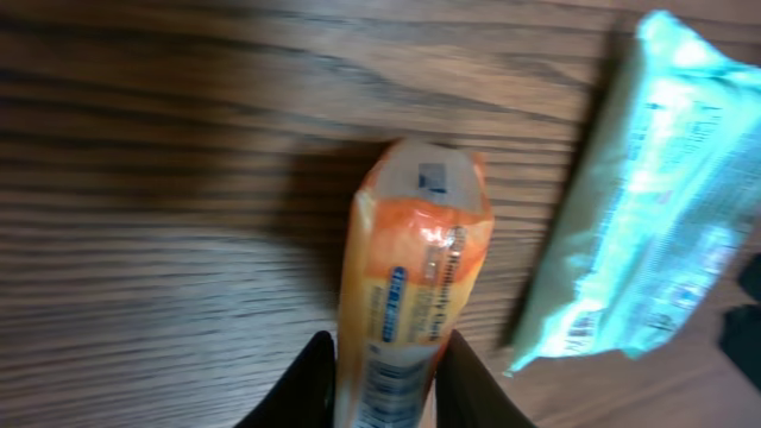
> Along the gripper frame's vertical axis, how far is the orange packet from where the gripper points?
Up 3.6 cm.
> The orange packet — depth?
6.6 cm.
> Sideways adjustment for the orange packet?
Right 0.6 cm.
